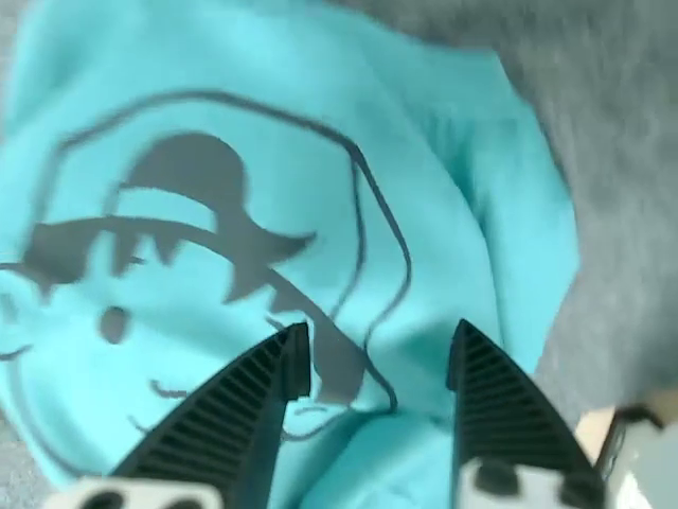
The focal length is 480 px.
the spot at 605,457 → the spot at 572,312 length (metres): 0.082
farther from viewpoint the spot at 435,122 vs the spot at 572,312: spot at 572,312
true distance the spot at 63,468 to the spot at 557,337 (metres): 0.208
depth of the spot at 605,457 (metres): 0.244
the spot at 557,337-the spot at 63,468 closer to camera: spot at 63,468
the spot at 376,311 camera depth (metres): 0.158
